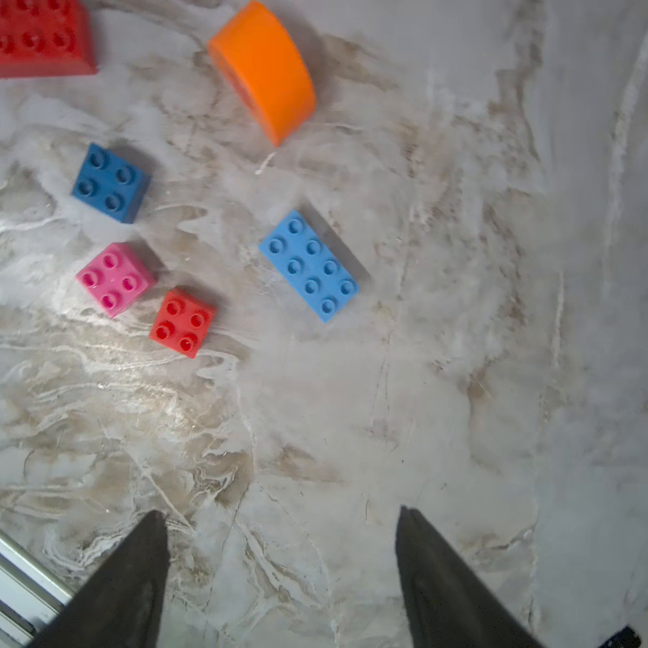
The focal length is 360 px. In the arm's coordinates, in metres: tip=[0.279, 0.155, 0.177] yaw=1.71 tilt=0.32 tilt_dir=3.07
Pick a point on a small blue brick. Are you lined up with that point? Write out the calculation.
Small blue brick: pixel (305, 262)
Where the gripper would land: (271, 359)
Error right in the picture ≈ 0.021 m
Error up in the picture ≈ 0.065 m
Picture right, in the arm's axes = (cos(yaw), sin(yaw)) = (cos(1.71), sin(1.71)) = (-0.139, 0.990)
Picture up, in the arm's axes = (-sin(yaw), cos(yaw)) = (-0.990, -0.139)
Move = error right × picture right + error up × picture up = 0.021 × (-0.139, 0.990) + 0.065 × (-0.990, -0.139) = (-0.067, 0.012) m
New position = tip + move = (0.279, 0.155) + (-0.067, 0.012) = (0.212, 0.167) m
Length of the move = √((-0.067)² + 0.012²) = 0.068 m
Lined up (within 0.02 m)? 0.068 ≥ 0.02, so no
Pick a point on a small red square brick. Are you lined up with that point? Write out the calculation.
Small red square brick: pixel (183, 318)
Where the gripper would land: (271, 359)
Error right in the picture ≈ -0.056 m
Error up in the picture ≈ 0.031 m
Picture right, in the arm's axes = (cos(yaw), sin(yaw)) = (cos(1.71), sin(1.71)) = (-0.139, 0.990)
Picture up, in the arm's axes = (-sin(yaw), cos(yaw)) = (-0.990, -0.139)
Move = error right × picture right + error up × picture up = -0.056 × (-0.139, 0.990) + 0.031 × (-0.990, -0.139) = (-0.023, -0.060) m
New position = tip + move = (0.279, 0.155) + (-0.023, -0.060) = (0.256, 0.095) m
Length of the move = √((-0.023)² + (-0.060)²) = 0.064 m
Lined up (within 0.02 m)? 0.064 ≥ 0.02, so no
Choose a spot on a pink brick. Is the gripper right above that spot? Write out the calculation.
Pink brick: pixel (115, 277)
Where the gripper would land: (271, 359)
Error right in the picture ≈ -0.096 m
Error up in the picture ≈ 0.055 m
Picture right, in the arm's axes = (cos(yaw), sin(yaw)) = (cos(1.71), sin(1.71)) = (-0.139, 0.990)
Picture up, in the arm's axes = (-sin(yaw), cos(yaw)) = (-0.990, -0.139)
Move = error right × picture right + error up × picture up = -0.096 × (-0.139, 0.990) + 0.055 × (-0.990, -0.139) = (-0.041, -0.103) m
New position = tip + move = (0.279, 0.155) + (-0.041, -0.103) = (0.238, 0.052) m
Length of the move = √((-0.041)² + (-0.103)²) = 0.111 m
Lined up (within 0.02 m)? 0.111 ≥ 0.02, so no
